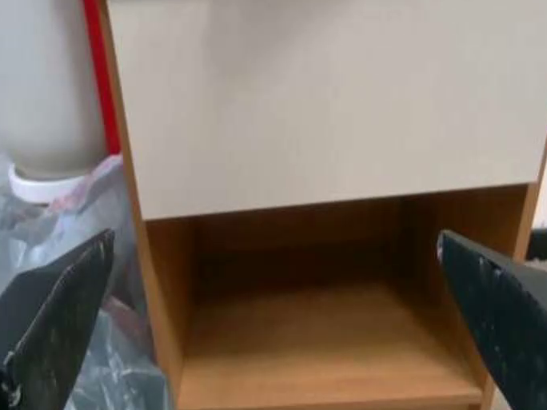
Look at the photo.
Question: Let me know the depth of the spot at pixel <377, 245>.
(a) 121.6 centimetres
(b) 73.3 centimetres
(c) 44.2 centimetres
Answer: b

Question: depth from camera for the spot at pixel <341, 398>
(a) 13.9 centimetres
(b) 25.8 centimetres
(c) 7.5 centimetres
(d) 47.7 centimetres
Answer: d

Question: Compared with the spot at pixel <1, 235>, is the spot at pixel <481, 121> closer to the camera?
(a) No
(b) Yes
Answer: b

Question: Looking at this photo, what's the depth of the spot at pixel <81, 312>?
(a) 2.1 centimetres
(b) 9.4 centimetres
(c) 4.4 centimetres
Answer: b

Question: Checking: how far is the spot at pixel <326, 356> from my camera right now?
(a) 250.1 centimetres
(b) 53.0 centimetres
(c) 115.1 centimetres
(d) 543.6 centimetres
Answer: b

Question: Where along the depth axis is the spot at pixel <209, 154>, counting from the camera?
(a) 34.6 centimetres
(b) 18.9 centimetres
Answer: a

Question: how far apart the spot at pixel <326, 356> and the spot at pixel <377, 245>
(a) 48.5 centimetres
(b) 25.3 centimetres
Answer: b

